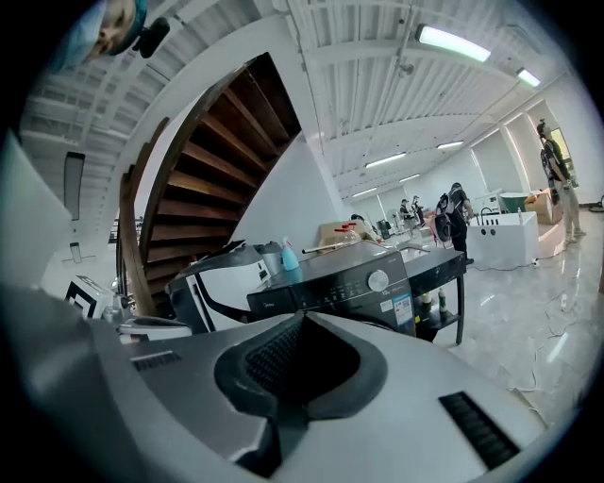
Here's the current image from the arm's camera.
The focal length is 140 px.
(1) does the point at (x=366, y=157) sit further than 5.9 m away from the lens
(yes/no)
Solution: No.
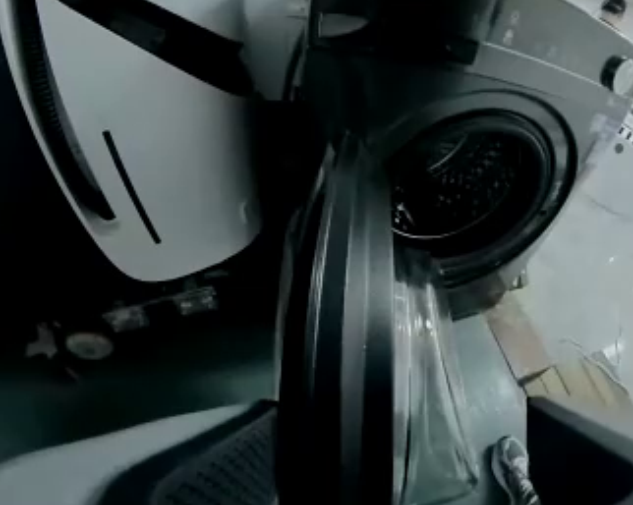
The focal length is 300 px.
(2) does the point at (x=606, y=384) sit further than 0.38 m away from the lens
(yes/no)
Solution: Yes.
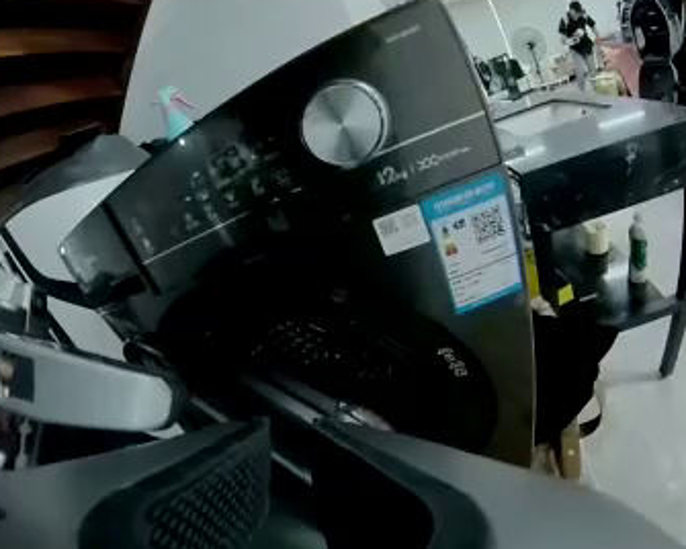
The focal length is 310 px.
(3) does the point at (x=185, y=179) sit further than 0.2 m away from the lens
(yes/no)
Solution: Yes.
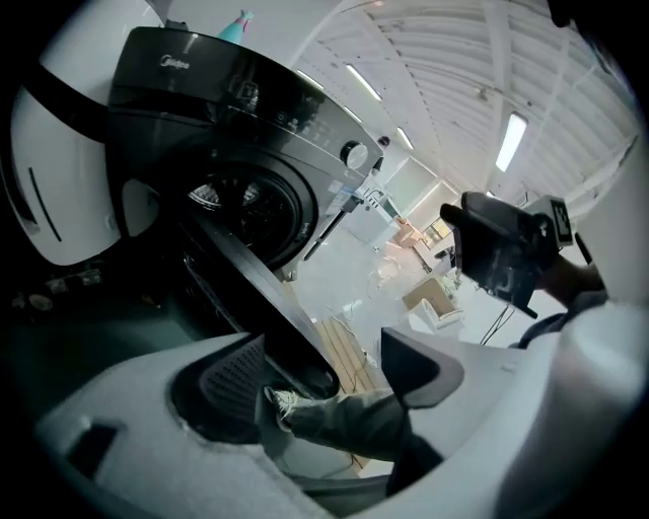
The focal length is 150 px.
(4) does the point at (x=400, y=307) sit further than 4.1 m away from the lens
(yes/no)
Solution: No.
